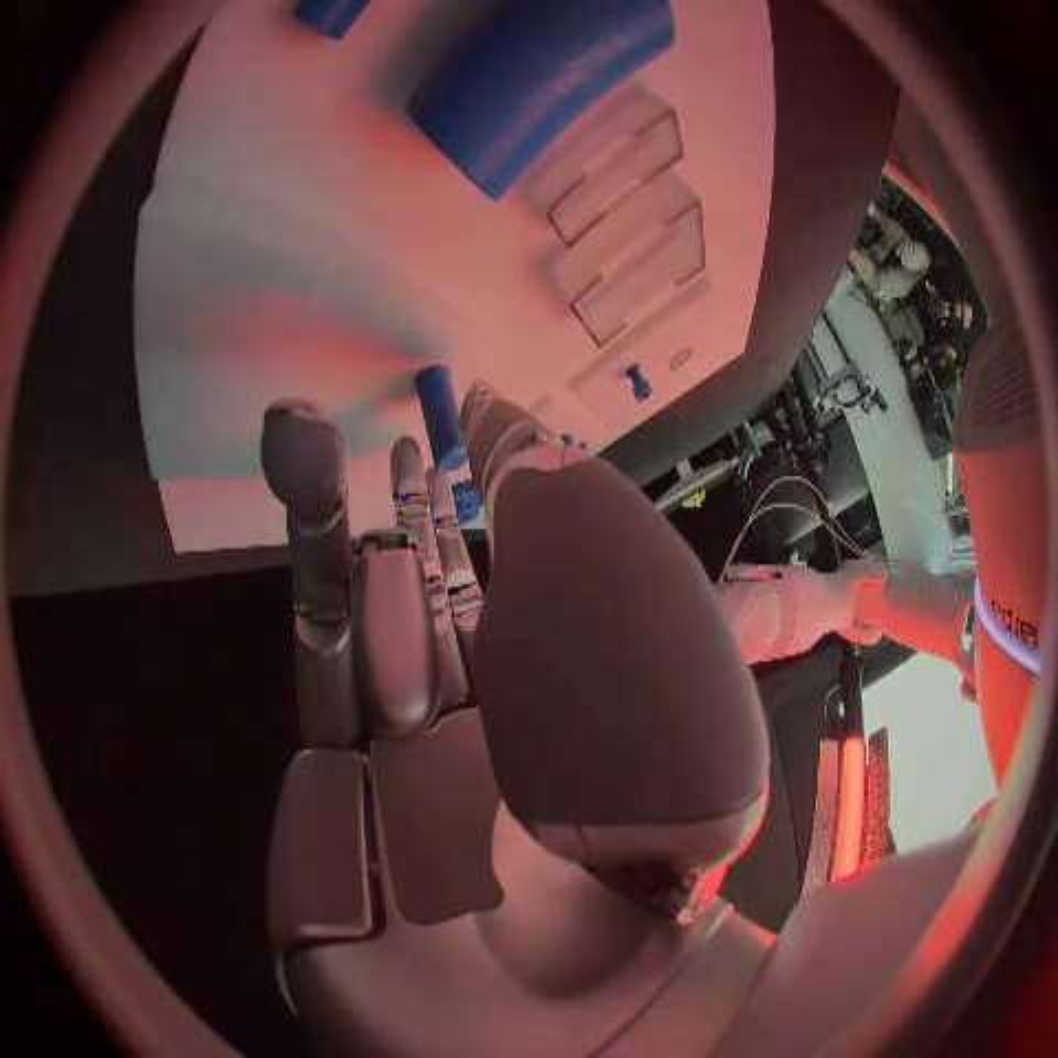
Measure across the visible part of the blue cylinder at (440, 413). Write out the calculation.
Physical size: about 4.0 cm
Edge pixels: (430, 366), (453, 467)
Size in pixels = sqrt((453 - 430)^2 + (467 - 366)^2) = 104 px
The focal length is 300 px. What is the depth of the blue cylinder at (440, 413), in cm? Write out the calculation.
Distance from the camera = focal length * physical size / size in pixels = 300 * 4.0 / 104 = 11.5 cm
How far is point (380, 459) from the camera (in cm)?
17.6
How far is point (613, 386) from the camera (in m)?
0.21
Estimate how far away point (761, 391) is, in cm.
41.0
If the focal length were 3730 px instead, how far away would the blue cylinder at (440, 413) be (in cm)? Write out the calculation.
Distance from the camera = focal length * physical size / size in pixels = 3730 * 4.0 / 104 = 143.5 cm
